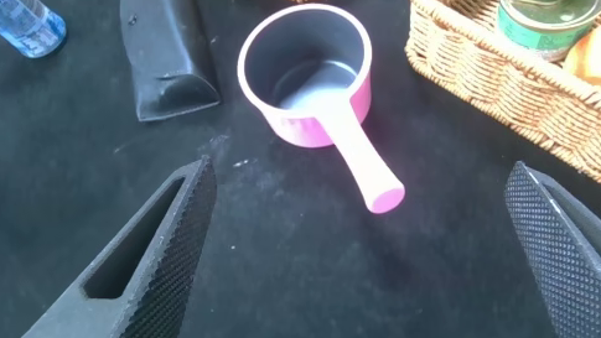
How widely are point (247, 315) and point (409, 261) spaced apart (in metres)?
0.110

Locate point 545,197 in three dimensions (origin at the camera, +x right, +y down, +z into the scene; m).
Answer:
(0.064, 0.007, 0.099)

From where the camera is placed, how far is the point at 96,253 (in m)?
0.303

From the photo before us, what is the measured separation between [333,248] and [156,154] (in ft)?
0.530

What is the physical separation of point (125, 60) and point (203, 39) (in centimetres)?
7.8

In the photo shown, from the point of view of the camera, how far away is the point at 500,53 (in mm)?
220

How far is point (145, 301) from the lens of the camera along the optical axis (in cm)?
8.2

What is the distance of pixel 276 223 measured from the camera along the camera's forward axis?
279 millimetres

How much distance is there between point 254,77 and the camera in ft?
0.947

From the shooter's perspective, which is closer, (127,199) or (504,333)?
(504,333)

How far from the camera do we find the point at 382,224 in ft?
0.861

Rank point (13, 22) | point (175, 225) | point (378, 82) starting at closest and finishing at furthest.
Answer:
point (175, 225) < point (378, 82) < point (13, 22)

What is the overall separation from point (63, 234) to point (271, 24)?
0.222m

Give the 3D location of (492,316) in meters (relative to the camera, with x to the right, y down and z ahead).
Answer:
(0.114, 0.087, 0.225)

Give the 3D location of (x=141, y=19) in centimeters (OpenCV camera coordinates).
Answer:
(-12.8, -12.1, 34.3)

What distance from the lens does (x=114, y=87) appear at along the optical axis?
365 mm

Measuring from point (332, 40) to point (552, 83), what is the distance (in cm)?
15.0

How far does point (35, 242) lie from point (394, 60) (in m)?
0.309

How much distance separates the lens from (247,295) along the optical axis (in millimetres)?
264

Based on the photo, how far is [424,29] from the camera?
0.895 feet

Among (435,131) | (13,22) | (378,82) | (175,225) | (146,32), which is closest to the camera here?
(175,225)

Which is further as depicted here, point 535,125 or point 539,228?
point 535,125

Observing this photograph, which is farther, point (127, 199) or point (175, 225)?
point (127, 199)
